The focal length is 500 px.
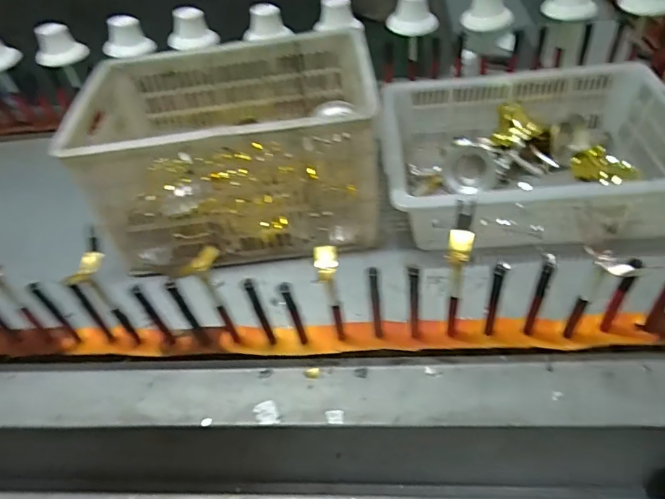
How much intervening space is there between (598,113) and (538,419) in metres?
0.68

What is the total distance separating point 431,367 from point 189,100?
0.69m

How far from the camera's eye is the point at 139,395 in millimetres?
730

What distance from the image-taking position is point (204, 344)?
747 millimetres

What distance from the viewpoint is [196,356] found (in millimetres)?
742

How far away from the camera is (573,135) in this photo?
980 millimetres

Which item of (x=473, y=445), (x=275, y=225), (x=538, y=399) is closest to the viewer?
(x=538, y=399)

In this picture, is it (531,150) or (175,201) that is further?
(531,150)

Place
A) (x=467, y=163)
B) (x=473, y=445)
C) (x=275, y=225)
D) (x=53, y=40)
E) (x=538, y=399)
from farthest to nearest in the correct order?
(x=53, y=40)
(x=467, y=163)
(x=275, y=225)
(x=473, y=445)
(x=538, y=399)

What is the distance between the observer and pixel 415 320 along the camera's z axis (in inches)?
27.57

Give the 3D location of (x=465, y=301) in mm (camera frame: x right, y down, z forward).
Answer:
(210, 81, 788)

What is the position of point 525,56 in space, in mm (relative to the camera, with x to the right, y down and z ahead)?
(428, -428, 1111)

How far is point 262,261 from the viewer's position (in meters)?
0.90

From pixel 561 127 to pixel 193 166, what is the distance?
27.49 inches

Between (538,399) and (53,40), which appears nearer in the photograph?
(538,399)

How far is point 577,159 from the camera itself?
0.87 m

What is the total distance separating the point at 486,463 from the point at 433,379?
176 mm

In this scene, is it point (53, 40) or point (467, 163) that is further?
point (53, 40)

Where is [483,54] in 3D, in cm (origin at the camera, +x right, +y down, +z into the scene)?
(33.5, -43.1, 110.5)

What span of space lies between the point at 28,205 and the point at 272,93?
0.56 metres

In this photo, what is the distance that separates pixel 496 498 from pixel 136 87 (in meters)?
0.92

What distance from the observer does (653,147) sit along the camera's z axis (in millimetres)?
894

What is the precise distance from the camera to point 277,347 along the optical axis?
29.15 inches
